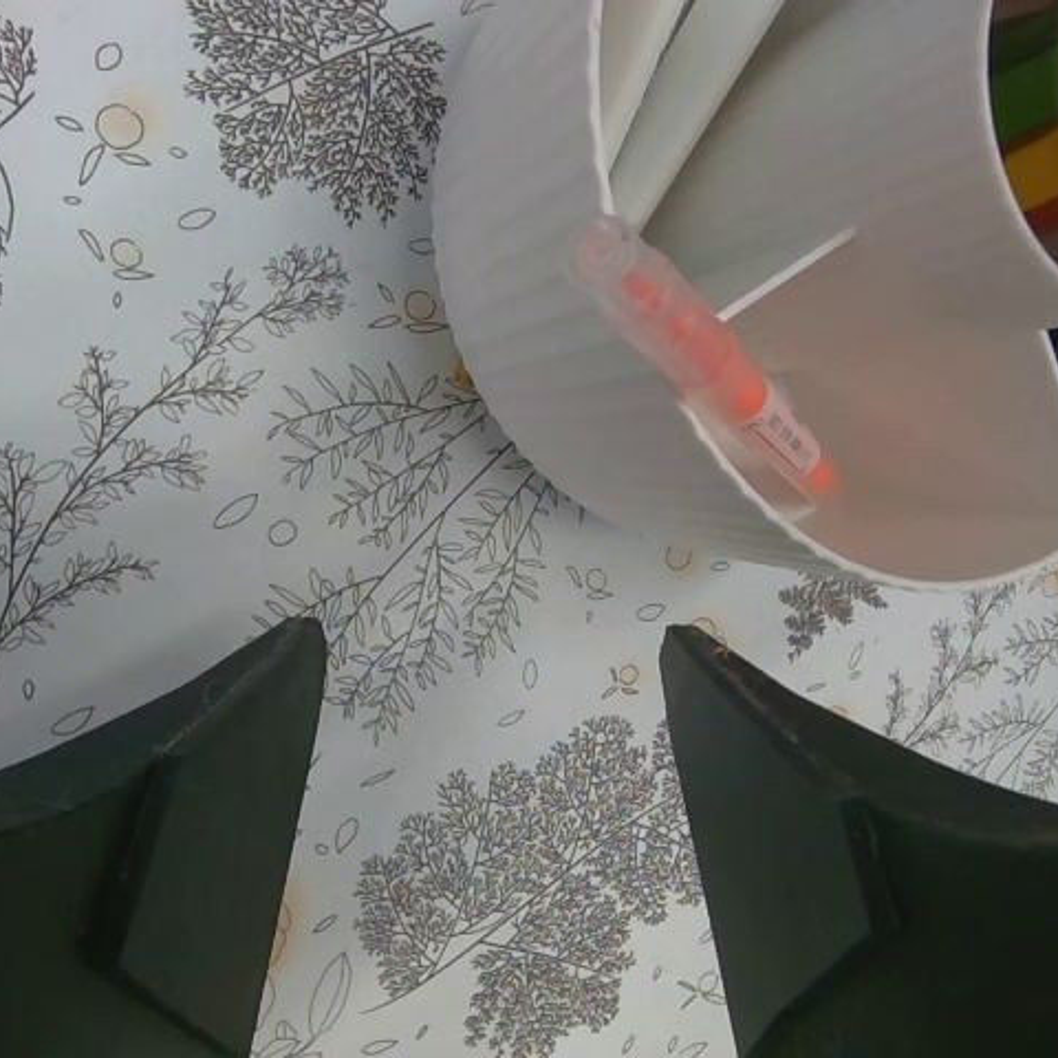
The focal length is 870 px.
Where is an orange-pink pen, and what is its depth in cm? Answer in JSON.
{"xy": [635, 285], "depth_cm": 9.4}
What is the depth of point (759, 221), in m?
0.144
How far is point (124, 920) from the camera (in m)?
0.074
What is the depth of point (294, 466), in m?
0.196
